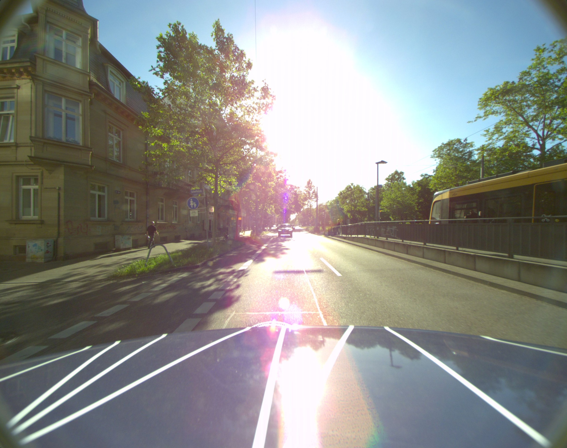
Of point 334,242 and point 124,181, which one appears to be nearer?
point 124,181

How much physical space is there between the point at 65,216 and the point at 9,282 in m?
3.40

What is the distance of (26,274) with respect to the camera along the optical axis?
7.28 meters

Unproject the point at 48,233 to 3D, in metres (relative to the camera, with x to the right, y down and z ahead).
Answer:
(-10.42, 0.32, 8.77)

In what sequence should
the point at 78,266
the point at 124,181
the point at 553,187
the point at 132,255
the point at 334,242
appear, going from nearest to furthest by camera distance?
the point at 553,187 < the point at 78,266 < the point at 132,255 < the point at 124,181 < the point at 334,242

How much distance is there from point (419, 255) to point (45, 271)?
14298 mm

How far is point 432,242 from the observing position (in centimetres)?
706

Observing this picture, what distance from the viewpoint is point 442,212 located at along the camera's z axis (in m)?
11.4

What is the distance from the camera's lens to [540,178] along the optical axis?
7013 millimetres

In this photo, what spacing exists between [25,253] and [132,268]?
6.57 m

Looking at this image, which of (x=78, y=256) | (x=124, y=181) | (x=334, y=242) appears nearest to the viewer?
(x=78, y=256)

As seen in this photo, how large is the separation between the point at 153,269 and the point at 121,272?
2.98ft

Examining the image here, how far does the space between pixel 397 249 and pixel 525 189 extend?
15.8 ft

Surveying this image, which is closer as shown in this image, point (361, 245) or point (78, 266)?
point (78, 266)

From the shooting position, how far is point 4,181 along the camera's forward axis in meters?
8.84

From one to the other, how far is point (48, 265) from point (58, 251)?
64 centimetres

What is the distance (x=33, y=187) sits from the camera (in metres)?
9.05

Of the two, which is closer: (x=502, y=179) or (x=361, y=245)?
(x=502, y=179)

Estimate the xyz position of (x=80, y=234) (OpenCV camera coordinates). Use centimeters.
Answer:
(-976, 38, 953)

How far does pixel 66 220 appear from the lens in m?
8.92

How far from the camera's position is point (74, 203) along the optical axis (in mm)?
9214

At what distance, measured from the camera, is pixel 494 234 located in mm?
4957

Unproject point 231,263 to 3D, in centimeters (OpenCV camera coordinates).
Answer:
(-235, 166, 890)
